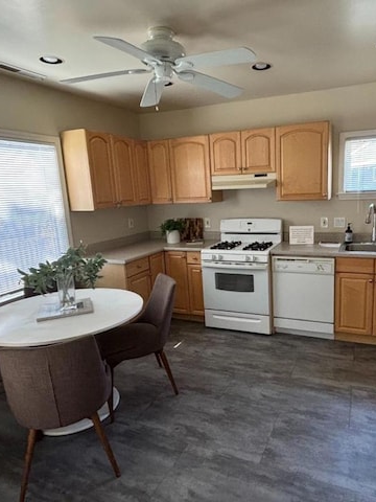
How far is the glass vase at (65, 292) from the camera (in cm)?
229.3
